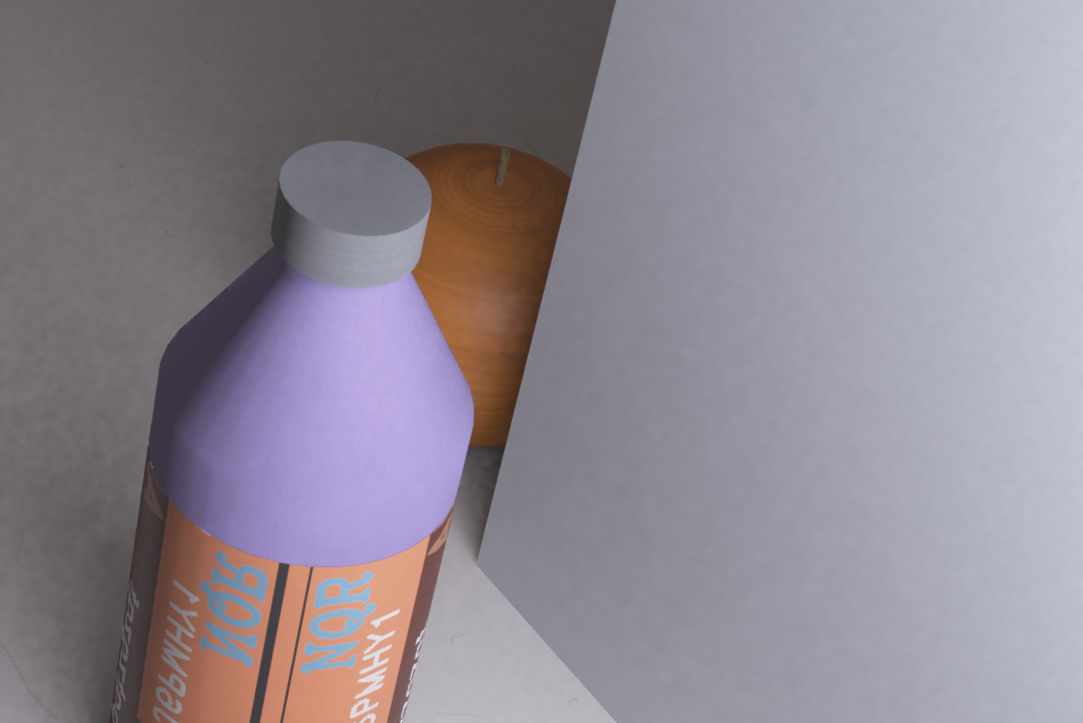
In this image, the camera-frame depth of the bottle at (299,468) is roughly 22 inches.
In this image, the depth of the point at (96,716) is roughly 27 inches.
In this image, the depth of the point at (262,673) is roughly 24 inches.
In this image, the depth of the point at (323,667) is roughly 24 inches.
